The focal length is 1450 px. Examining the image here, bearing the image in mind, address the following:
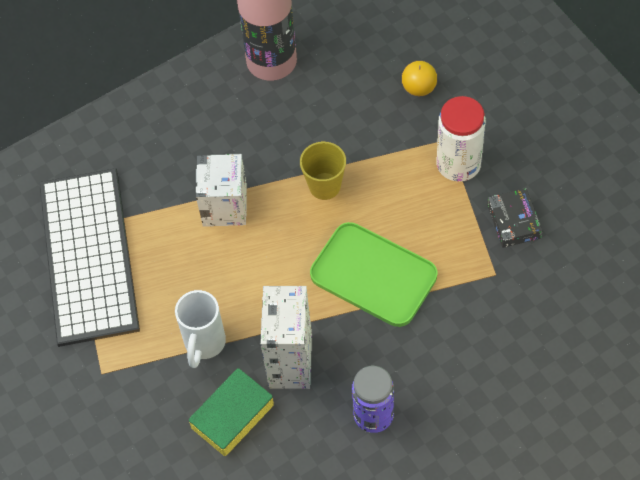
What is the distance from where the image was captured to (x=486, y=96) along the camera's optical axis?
2465 mm

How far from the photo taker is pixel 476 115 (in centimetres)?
226.4

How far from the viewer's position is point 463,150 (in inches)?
90.30

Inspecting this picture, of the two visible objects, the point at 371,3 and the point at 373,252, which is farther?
the point at 371,3

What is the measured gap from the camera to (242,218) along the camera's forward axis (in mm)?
2342

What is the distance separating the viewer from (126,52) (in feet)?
11.666

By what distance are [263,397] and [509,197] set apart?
1.706 ft

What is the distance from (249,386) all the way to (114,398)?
0.703 ft

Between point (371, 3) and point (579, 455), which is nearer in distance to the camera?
point (579, 455)

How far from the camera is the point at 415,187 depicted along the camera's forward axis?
7.817 ft

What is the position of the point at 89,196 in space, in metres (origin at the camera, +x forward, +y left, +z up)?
(2.381, 0.379, 0.072)

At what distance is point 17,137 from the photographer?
3451 millimetres

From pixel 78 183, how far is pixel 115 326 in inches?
10.84

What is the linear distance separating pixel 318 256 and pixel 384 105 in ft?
1.037

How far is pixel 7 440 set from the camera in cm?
220.4

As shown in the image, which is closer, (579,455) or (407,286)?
(579,455)

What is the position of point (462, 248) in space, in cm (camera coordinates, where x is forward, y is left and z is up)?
(232.5, -22.9, -1.4)

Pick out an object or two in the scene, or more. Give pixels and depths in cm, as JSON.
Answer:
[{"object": "keyboard", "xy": [88, 258], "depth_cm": 232.9}, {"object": "mug", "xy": [196, 316], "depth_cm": 225.7}]
